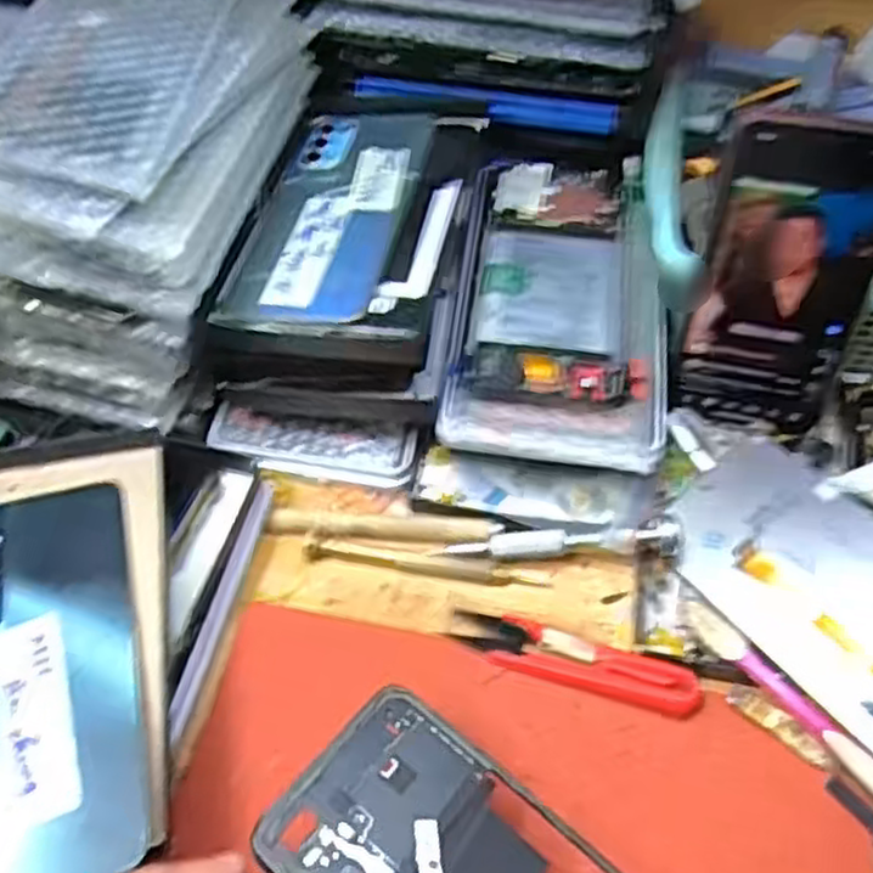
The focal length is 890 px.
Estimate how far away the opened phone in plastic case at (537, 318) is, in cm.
43.3
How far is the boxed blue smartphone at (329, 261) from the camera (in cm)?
43.1
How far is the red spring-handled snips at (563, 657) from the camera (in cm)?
36.5
